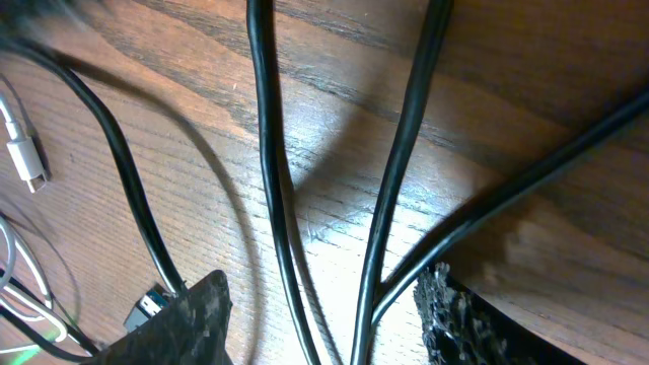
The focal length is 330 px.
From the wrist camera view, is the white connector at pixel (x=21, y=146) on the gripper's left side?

yes

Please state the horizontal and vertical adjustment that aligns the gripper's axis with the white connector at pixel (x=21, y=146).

left by 0.128 metres / up by 0.027 metres

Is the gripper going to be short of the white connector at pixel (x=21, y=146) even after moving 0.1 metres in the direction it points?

no

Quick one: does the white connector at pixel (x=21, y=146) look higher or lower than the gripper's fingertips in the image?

higher

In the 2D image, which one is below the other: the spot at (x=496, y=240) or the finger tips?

the finger tips

